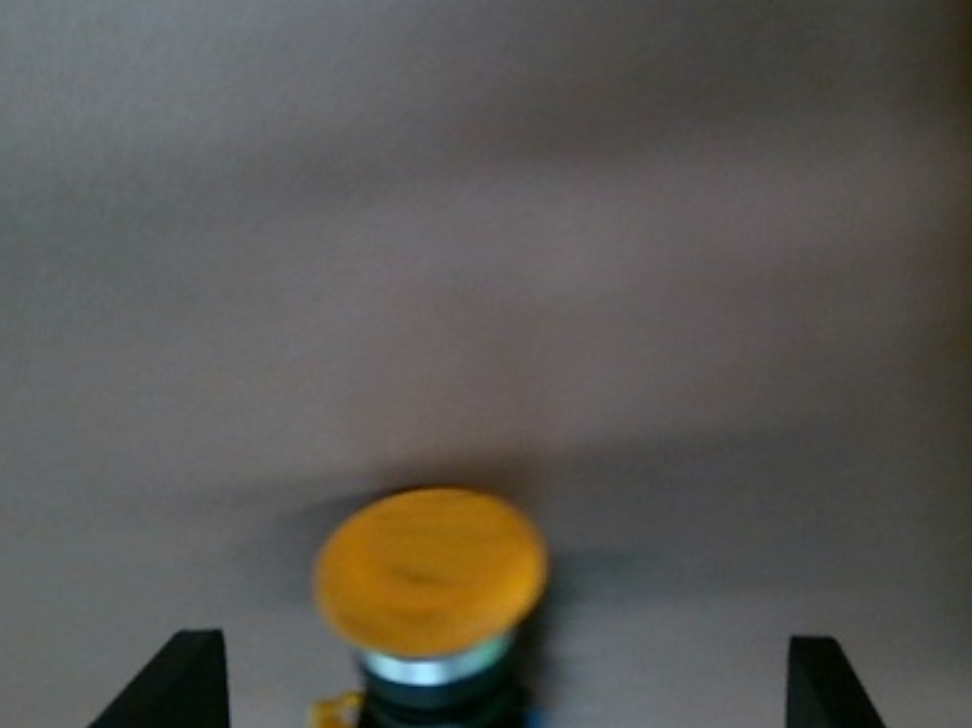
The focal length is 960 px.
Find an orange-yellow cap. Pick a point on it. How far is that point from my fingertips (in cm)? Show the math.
Where the fingertips would meet: at (519, 660), depth: about 16.4 cm
Orange-yellow cap: at (424, 574), depth: about 15.7 cm
Forward = object depth - fingertip depth = 15.7 - 16.4 = -0.7 cm
Right of the fingertips: about -1.5 cm
Down from the fingertips: about -1.7 cm
Straight-line distance = sqrt(forward^2 + right^2 + down^2) = sqrt((-0.7)^2 + (-1.5)^2 + (-1.7)^2) = 2.4 cm
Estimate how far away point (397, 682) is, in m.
0.15
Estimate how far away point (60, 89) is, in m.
0.15
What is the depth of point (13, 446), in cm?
17.3
